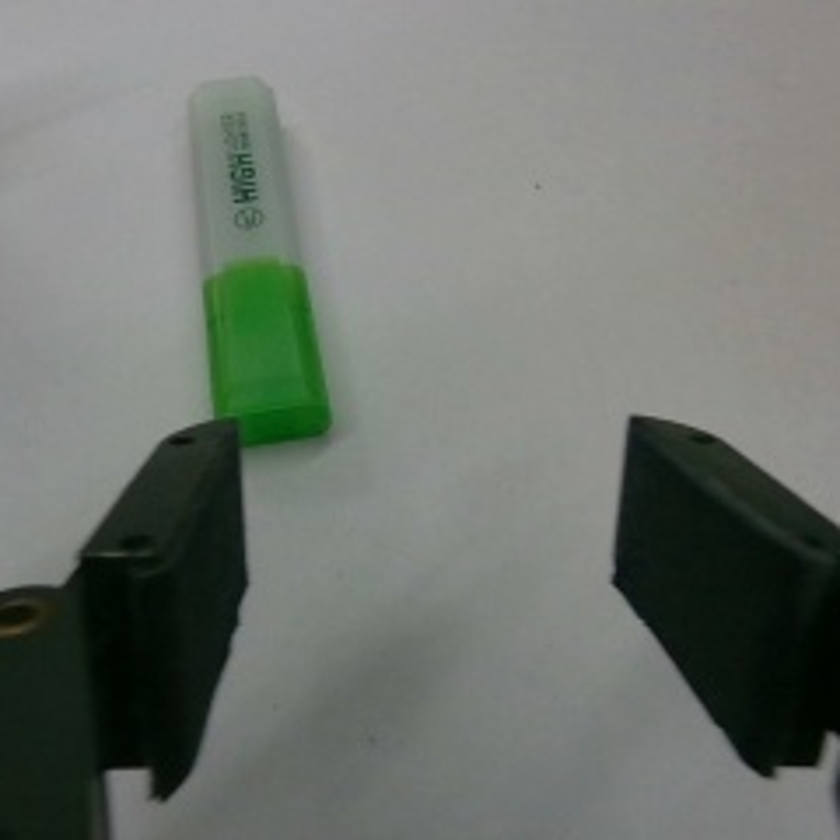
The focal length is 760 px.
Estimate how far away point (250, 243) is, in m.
0.182
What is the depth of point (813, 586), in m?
0.068
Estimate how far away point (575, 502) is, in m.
0.155
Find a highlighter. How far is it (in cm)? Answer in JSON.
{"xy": [271, 393], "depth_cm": 15.7}
